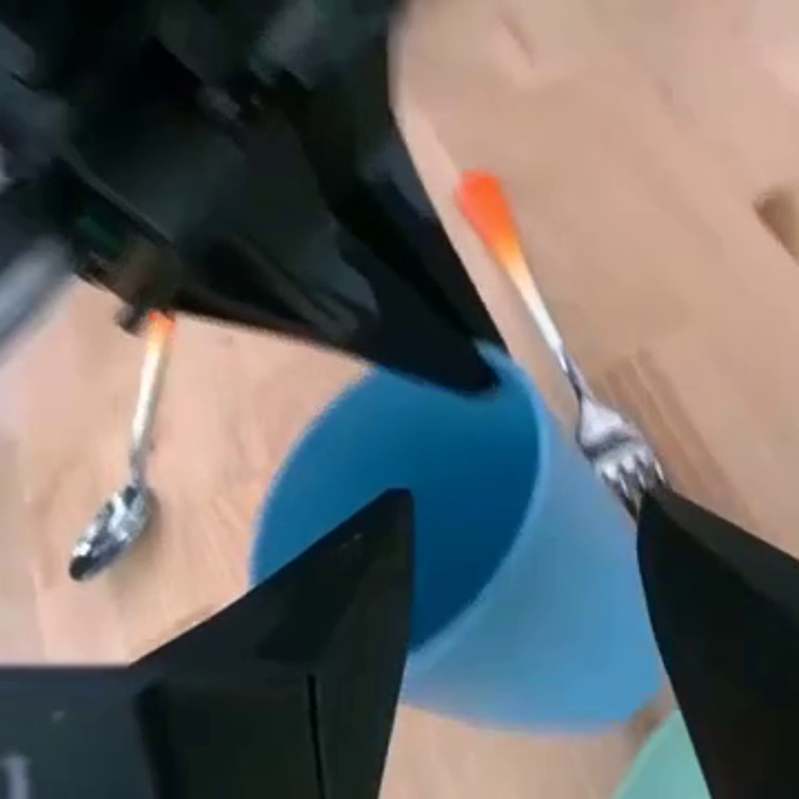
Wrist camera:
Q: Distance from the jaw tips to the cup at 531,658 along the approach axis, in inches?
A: ~0.8 in
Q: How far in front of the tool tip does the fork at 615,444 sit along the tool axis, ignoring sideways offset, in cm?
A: ~15.4 cm
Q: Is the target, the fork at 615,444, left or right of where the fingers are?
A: Right
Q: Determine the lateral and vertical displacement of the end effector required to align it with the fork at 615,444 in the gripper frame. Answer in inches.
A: Right by 1.8 in and down by 2.0 in
